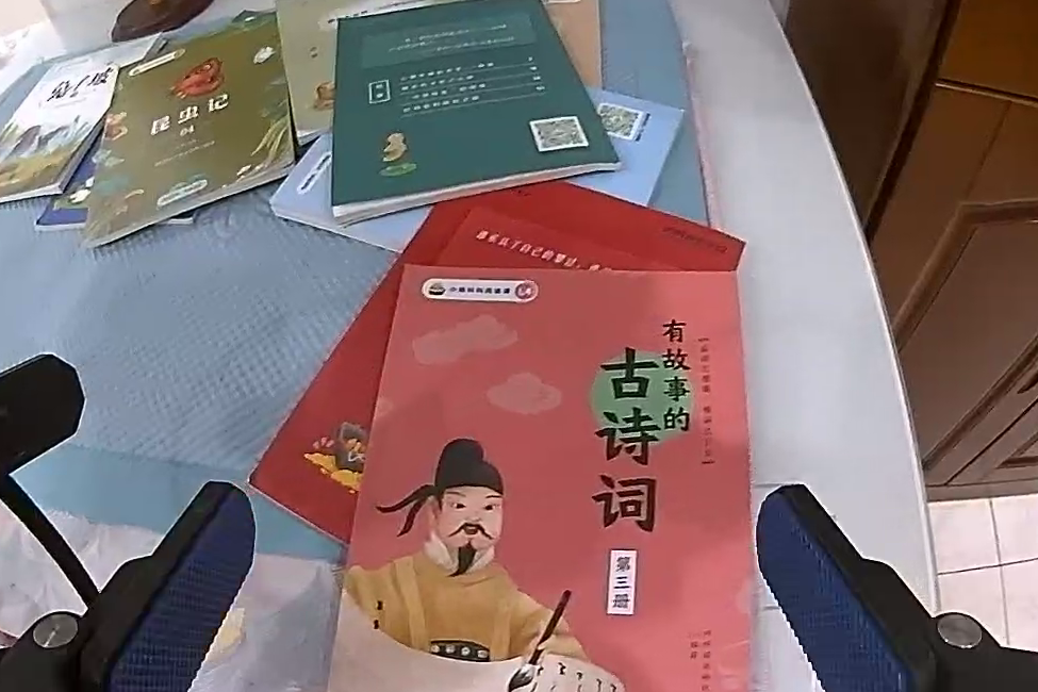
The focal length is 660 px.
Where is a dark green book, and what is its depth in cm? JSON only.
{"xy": [460, 97], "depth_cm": 39.9}
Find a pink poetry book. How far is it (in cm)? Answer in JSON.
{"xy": [557, 514], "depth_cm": 25.6}
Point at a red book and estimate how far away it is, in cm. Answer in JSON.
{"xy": [366, 395], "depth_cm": 29.8}
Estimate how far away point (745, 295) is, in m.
0.334
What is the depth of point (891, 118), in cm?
39.8
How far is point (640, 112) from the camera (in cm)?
39.3
